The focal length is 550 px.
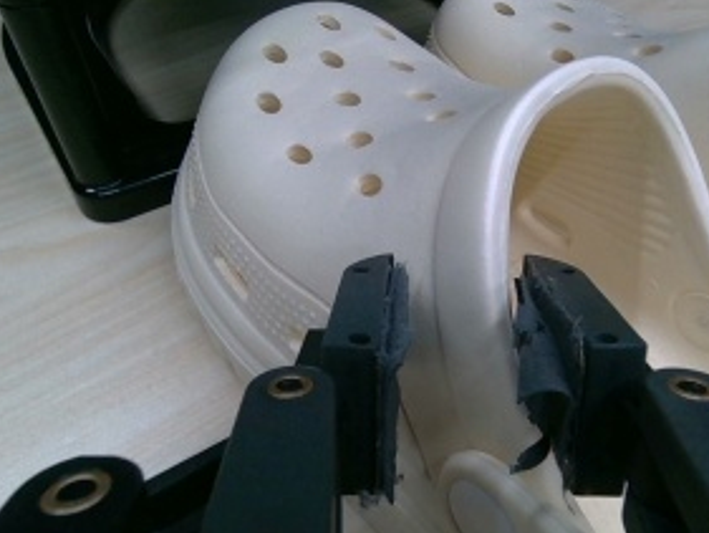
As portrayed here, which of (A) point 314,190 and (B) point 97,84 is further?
(B) point 97,84

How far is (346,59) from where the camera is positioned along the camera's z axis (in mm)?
156

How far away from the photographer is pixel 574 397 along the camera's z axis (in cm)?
7.1

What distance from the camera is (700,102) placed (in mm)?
140

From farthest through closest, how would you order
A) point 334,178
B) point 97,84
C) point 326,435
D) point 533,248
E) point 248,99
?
point 97,84 > point 533,248 > point 248,99 > point 334,178 > point 326,435

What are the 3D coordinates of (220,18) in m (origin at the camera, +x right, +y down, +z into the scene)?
(-0.074, -0.139, 0.319)

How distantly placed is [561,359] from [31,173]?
0.230 metres

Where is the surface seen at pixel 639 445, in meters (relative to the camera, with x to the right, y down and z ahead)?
(0.037, 0.024, 0.068)

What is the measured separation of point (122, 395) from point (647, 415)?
152 millimetres

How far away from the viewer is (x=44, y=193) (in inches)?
8.94

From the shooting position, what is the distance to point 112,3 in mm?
320

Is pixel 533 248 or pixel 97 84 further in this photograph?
pixel 97 84

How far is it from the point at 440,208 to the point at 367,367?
0.035 m

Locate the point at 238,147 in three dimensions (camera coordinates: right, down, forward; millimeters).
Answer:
(-29, -30, 144)

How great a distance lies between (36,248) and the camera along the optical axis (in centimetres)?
20.9

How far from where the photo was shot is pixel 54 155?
0.223 meters

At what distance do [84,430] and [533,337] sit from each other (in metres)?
0.139

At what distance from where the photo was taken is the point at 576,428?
7.1 centimetres

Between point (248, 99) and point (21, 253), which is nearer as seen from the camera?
point (248, 99)

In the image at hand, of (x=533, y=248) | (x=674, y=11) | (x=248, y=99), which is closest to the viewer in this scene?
(x=248, y=99)

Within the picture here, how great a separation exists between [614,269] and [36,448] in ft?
0.555

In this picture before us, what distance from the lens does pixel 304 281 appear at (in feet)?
0.363

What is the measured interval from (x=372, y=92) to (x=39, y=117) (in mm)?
165
